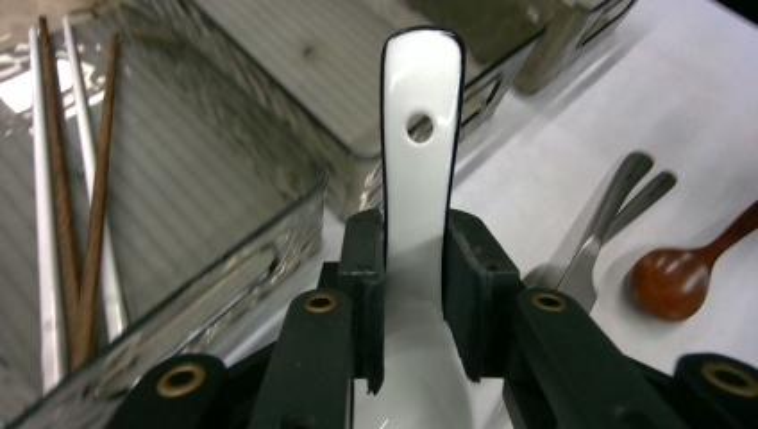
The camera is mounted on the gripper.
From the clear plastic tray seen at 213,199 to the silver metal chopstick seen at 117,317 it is 78 mm.
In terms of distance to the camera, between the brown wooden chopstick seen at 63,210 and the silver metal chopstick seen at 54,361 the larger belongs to the brown wooden chopstick.
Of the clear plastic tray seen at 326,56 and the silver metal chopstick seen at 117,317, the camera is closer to the silver metal chopstick.
